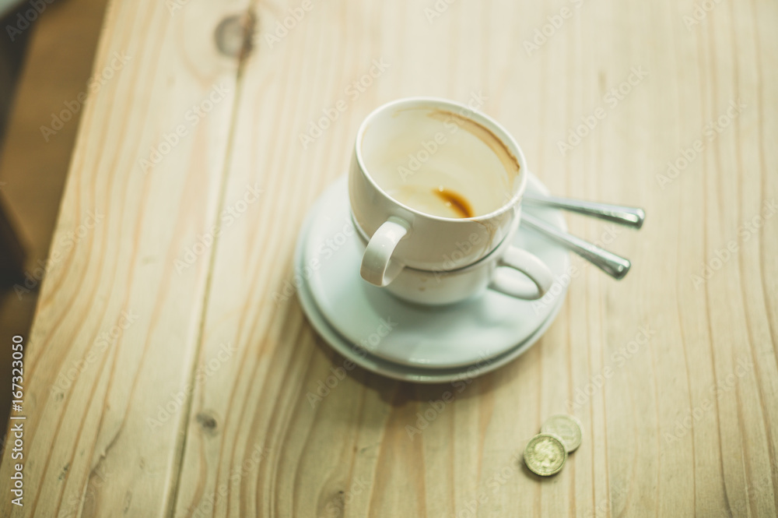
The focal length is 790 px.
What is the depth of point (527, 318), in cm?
44.6
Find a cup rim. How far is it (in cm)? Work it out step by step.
Pixel: (466, 114)
Edges: (359, 128), (525, 174)
Size in pixels = sqrt((525 - 359)**2 + (174 - 128)**2) = 172 px
Physical size ~ 9.3 cm
Distance = focal length * physical size / size in pixels = 790 * 9.3 / 172 = 42.7 cm
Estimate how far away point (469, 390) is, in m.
0.450
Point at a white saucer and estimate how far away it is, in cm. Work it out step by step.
Pixel: (411, 325)
Edges: (295, 271), (542, 329)
Size in pixels = sqrt((542 - 295)**2 + (329 - 271)**2) = 254 px
Physical size ~ 14.3 cm
Distance = focal length * physical size / size in pixels = 790 * 14.3 / 254 = 44.5 cm
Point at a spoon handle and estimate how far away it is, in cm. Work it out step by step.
Pixel: (592, 209)
Edges: (523, 196), (645, 218)
Size in pixels = sqrt((645 - 523)**2 + (218 - 196)**2) = 124 px
Physical size ~ 7.2 cm
Distance = focal length * physical size / size in pixels = 790 * 7.2 / 124 = 45.9 cm
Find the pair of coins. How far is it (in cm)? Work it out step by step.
Pixel: (553, 445)
Edges: (532, 472), (575, 418)
Size in pixels = sqrt((575 - 532)**2 + (472 - 418)**2) = 69 px
Physical size ~ 3.8 cm
Distance = focal length * physical size / size in pixels = 790 * 3.8 / 69 = 43.5 cm
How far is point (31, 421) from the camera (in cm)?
42.5
